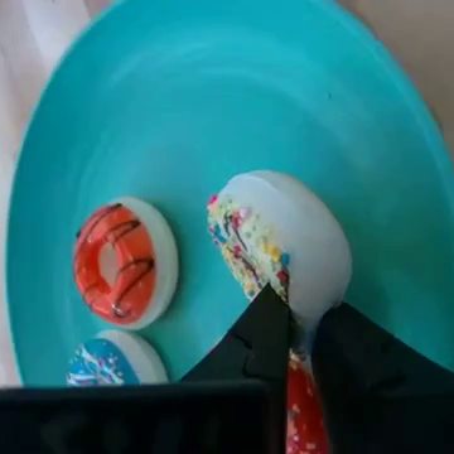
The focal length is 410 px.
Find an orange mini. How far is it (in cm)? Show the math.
Position in the image: (121, 262)
Edges: (106, 204), (145, 324)
Size in the image = sqrt((145 - 106)^2 + (324 - 204)^2) = 126 px
Real size ≈ 4.6 cm
Distance = focal length * real size / size in the image = 410 * 4.6 / 126 = 15.0 cm
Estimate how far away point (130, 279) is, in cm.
14.2
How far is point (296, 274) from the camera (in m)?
0.090
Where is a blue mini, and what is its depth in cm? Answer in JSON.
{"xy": [106, 363], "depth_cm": 15.3}
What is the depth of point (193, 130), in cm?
15.3
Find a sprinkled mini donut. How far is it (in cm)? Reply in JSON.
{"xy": [281, 246], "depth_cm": 9.3}
